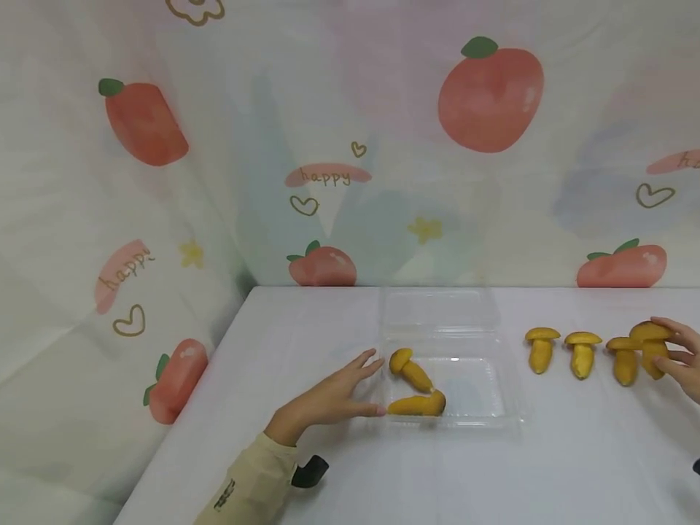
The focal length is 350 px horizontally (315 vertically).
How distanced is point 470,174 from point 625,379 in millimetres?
442

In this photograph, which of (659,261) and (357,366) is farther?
(659,261)

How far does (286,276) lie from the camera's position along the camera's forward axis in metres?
0.830

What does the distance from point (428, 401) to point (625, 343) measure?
34.3 cm

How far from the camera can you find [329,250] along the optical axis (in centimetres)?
76.9

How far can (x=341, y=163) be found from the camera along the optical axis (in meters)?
0.617

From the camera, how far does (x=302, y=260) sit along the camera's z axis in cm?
79.0

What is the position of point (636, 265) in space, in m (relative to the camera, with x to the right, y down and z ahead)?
(0.559, 0.006, 0.653)

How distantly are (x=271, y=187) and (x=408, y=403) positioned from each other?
48.9 centimetres

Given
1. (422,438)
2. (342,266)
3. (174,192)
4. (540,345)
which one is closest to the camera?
(422,438)

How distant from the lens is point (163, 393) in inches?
23.84

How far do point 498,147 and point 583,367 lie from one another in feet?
1.378

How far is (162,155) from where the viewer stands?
0.650m

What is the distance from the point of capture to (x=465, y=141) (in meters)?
0.539

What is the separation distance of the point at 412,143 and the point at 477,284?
0.371 meters

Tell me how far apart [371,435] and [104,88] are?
2.383 ft

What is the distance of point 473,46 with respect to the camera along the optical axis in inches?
17.59

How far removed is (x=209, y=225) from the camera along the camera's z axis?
0.784 m

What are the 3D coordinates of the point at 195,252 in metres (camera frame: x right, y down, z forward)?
(-0.314, -0.024, 0.739)

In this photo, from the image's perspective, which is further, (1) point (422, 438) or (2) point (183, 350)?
(2) point (183, 350)

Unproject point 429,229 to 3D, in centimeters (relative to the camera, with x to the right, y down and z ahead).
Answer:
(15.3, -7.0, 67.0)

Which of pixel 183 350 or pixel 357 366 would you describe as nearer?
pixel 357 366

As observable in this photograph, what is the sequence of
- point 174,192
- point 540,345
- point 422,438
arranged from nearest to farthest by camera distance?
point 422,438 < point 540,345 < point 174,192
